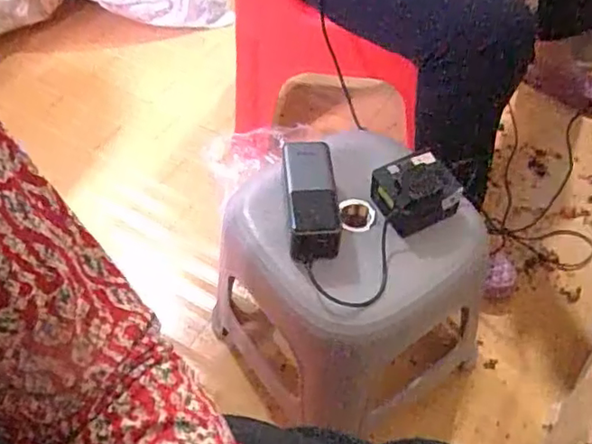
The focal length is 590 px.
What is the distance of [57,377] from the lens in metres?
0.295

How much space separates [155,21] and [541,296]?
3.445 feet

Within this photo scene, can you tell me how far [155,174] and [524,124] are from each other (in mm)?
760

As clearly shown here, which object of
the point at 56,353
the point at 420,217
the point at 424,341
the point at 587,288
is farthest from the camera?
the point at 587,288

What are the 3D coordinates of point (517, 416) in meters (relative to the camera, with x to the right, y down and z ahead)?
(0.324, 0.283, 0.861)

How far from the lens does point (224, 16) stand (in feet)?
4.665

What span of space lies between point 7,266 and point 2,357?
0.049 meters

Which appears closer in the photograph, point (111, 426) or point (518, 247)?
point (111, 426)

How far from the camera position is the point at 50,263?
283 millimetres

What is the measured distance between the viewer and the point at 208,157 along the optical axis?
1.112 m

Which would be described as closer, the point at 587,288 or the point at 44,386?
the point at 44,386

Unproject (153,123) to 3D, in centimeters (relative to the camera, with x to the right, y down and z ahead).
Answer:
(-30.8, -21.5, 128.0)

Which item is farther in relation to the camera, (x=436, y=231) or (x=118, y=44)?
(x=118, y=44)

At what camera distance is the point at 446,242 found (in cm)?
65.0

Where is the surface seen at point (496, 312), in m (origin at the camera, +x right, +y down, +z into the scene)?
(0.332, 0.149, 0.969)

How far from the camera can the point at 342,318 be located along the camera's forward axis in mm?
597

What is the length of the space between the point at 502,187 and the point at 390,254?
1.850 feet

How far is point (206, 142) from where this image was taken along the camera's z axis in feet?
3.767

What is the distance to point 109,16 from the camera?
1.412m

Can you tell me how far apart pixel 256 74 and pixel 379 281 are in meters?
0.705

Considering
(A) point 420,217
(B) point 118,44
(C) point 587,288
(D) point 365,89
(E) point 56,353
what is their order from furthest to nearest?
(B) point 118,44
(D) point 365,89
(C) point 587,288
(A) point 420,217
(E) point 56,353

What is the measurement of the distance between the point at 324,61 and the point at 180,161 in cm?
35.2

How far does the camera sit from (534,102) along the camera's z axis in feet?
4.130
